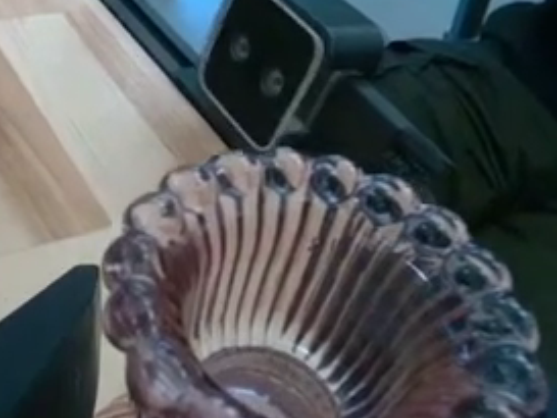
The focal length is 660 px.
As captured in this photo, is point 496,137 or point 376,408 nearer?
point 376,408

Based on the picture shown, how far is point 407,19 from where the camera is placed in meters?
2.27

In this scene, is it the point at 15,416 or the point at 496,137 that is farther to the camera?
the point at 496,137

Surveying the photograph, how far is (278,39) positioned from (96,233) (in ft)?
0.26

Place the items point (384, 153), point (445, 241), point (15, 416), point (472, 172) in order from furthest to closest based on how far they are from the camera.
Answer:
point (472, 172) > point (384, 153) > point (445, 241) > point (15, 416)

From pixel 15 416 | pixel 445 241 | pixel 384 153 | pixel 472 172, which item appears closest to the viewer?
pixel 15 416

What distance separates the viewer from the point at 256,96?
0.21 m

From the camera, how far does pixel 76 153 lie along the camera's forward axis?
0.20 meters

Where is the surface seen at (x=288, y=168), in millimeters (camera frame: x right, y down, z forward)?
(1, -5, 87)

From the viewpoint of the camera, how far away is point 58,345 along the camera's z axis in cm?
7.3

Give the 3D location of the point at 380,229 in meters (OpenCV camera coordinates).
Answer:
(0.012, 0.002, 0.085)

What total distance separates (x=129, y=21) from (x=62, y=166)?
9.5 cm

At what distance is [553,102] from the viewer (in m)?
0.69

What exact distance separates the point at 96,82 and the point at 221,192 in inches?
6.31

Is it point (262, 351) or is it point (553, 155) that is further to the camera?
point (553, 155)

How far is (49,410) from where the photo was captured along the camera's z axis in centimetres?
7.0

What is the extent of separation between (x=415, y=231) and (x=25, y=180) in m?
0.14

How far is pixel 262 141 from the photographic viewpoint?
21.1 centimetres

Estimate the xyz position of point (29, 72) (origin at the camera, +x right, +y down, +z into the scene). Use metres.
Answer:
(-0.088, -0.049, 0.221)

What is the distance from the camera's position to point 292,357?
98 millimetres

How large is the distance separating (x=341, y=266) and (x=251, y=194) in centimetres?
1.5

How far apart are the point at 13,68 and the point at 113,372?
0.12 meters

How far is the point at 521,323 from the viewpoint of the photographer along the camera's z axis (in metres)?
0.07
